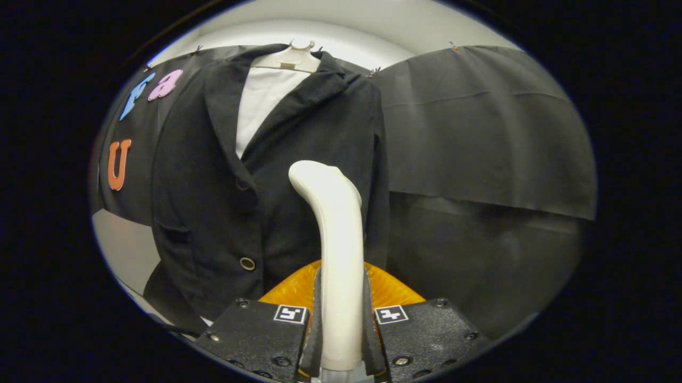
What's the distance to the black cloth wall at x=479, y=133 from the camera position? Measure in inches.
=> 12.5 inches
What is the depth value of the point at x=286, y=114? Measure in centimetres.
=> 19.4 centimetres
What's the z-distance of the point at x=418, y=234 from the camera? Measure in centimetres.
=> 46.9 centimetres
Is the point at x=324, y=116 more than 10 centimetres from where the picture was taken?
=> yes
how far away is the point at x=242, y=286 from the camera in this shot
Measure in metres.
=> 0.180 metres
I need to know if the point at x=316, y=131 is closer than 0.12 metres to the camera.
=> no
